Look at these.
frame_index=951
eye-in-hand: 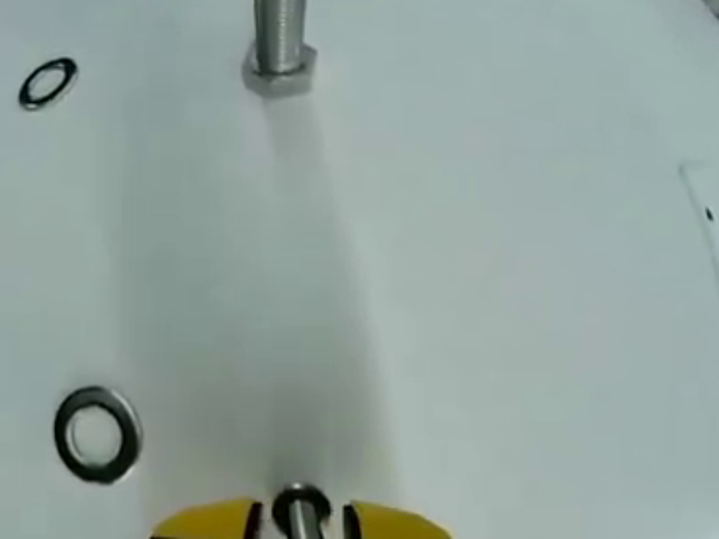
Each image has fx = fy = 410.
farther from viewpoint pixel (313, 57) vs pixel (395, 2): pixel (395, 2)
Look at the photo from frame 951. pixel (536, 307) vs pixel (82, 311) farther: pixel (536, 307)
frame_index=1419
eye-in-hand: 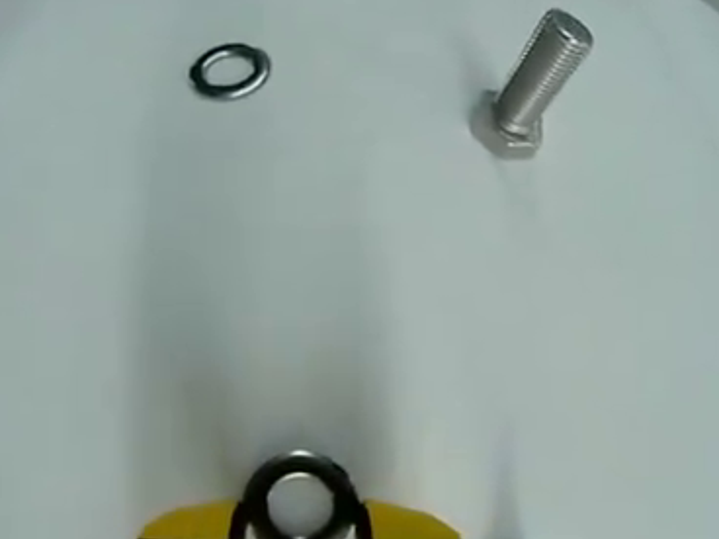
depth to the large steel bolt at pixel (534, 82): 13 centimetres
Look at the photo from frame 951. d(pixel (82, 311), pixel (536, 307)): 18 centimetres
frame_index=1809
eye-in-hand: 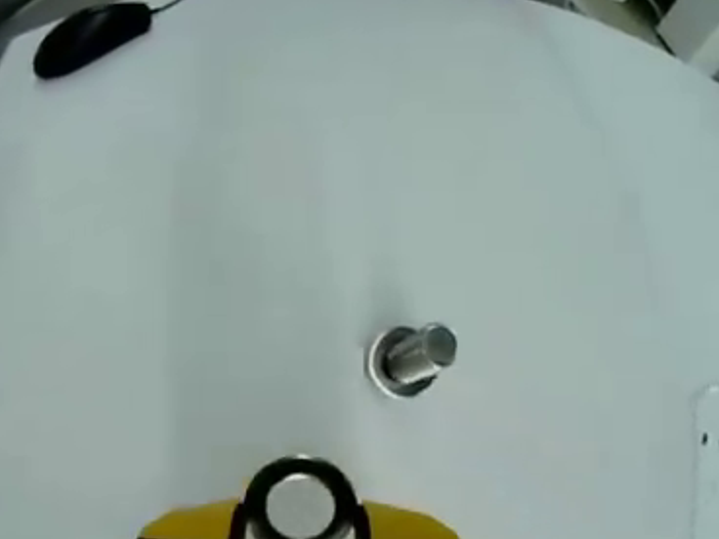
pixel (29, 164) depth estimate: 22 centimetres
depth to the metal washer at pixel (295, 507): 18 centimetres
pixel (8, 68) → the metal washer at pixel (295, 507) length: 44 centimetres
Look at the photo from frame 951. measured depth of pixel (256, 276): 14 centimetres
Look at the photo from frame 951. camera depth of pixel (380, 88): 18 centimetres
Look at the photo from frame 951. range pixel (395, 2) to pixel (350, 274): 17 centimetres
